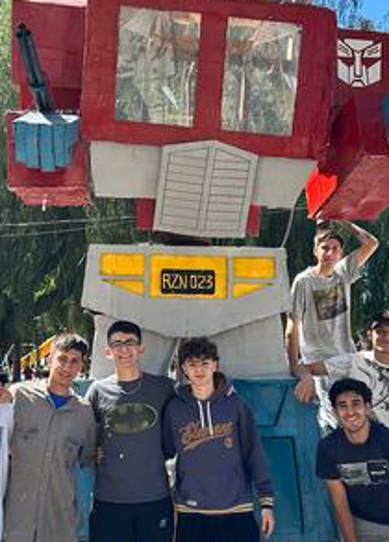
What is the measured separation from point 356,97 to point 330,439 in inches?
80.0

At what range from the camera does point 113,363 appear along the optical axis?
4.23 metres

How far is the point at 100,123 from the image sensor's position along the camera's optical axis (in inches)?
173

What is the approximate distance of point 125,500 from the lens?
150 inches

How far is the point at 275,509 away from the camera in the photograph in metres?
4.29

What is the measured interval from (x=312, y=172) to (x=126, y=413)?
1.86 metres

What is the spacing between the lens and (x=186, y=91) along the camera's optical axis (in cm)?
444

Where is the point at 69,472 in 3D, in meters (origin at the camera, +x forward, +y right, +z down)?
(3.80, -0.58, 0.93)

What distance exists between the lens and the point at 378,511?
13.2ft

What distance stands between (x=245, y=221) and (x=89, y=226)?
673cm

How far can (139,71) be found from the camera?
4.40 metres

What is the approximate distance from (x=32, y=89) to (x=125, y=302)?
1.25 meters

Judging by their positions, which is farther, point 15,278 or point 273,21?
point 15,278

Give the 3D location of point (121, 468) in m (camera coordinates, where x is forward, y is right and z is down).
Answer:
(3.83, -0.34, 0.92)

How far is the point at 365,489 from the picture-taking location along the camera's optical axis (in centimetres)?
401

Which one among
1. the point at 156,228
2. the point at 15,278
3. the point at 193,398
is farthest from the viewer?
the point at 15,278

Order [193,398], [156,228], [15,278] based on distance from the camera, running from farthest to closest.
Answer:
[15,278] → [156,228] → [193,398]

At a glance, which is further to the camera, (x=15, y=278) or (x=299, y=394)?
(x=15, y=278)

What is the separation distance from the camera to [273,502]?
399 cm

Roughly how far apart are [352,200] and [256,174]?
0.81 metres

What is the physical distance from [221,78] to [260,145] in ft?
1.40

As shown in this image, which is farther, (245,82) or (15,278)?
(15,278)

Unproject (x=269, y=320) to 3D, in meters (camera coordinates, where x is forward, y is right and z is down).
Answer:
(4.75, 0.44, 0.29)
